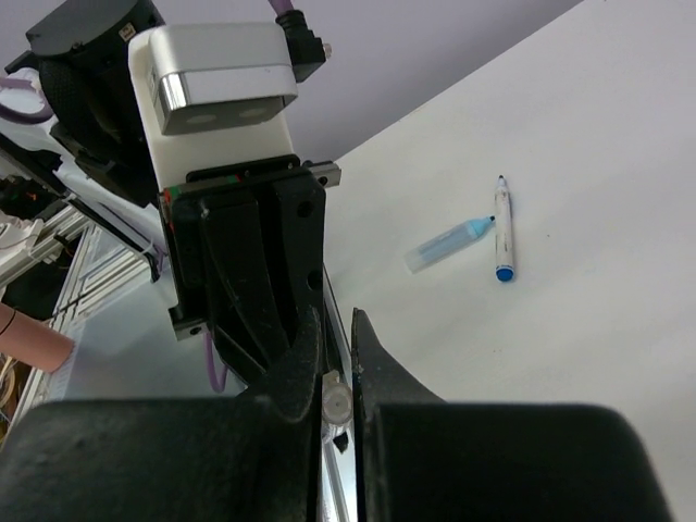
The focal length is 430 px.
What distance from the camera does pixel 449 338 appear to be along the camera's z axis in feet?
1.279

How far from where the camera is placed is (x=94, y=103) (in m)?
0.197

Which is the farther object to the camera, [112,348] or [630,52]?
[112,348]

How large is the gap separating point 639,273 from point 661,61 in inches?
11.28

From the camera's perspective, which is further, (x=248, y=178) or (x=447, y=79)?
(x=447, y=79)

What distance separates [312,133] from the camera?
0.711 meters

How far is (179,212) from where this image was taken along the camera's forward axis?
0.160 meters

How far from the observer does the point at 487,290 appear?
15.78 inches

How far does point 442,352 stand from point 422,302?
6.1cm

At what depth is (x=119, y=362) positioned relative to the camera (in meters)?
0.633

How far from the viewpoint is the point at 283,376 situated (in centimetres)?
9.0

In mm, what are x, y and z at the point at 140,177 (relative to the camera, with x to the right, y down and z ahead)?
(-127, -52, 262)

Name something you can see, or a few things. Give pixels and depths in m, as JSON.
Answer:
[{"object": "light blue pen cap", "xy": [448, 243], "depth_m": 0.448}, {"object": "white pen", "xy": [502, 223], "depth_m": 0.425}]

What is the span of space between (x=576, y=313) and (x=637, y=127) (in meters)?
0.225

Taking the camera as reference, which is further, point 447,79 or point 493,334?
point 447,79

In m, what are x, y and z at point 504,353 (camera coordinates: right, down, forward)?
(0.133, 0.077, 0.356)

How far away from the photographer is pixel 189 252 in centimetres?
17.6

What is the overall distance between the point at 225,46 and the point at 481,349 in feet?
1.047
